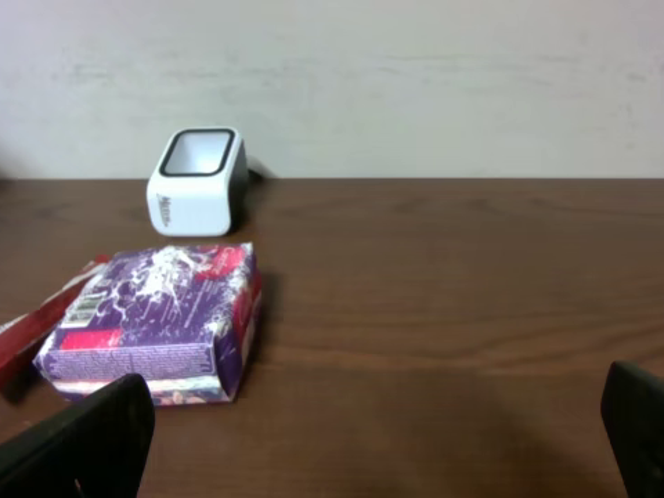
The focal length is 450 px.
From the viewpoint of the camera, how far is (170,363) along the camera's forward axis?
277 millimetres

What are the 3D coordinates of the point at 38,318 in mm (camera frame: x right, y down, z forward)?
(-215, 51, 346)

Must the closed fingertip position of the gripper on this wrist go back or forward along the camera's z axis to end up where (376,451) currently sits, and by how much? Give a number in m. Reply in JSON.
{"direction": "forward", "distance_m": 0.167}

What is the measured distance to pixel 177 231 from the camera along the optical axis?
0.49 meters

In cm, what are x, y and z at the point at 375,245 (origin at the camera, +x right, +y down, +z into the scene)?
(4.5, -0.4, 45.7)

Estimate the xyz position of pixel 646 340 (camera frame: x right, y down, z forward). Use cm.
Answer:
(23.5, 6.9, 31.4)

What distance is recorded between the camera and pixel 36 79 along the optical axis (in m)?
0.60

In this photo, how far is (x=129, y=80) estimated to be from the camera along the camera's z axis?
585 millimetres

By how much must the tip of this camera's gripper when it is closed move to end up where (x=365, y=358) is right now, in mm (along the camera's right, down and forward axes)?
(18, 45, 231)

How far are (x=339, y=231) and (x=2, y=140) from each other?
51.1 centimetres

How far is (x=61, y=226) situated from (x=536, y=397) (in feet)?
1.75

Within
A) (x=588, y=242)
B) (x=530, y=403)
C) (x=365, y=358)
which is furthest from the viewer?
(x=588, y=242)

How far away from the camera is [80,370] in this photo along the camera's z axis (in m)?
0.28

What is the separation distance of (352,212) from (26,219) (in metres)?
0.39

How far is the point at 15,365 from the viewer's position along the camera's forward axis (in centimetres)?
32.2

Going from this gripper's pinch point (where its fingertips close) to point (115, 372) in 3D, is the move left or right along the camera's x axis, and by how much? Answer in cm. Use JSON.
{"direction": "left", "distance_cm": 13.8}

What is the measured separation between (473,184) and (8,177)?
663 mm

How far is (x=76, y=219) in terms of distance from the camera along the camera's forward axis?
55.8 centimetres

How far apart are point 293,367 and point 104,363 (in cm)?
11.9

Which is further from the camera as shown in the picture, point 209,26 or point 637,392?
point 209,26

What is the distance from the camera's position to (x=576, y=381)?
29.0 cm

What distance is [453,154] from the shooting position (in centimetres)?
57.9

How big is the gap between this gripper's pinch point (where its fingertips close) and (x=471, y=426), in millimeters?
204

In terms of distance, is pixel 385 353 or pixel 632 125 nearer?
pixel 385 353

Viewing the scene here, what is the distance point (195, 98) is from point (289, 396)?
1.415 feet

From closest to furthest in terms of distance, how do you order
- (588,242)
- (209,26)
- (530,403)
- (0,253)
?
(530,403) < (588,242) < (0,253) < (209,26)
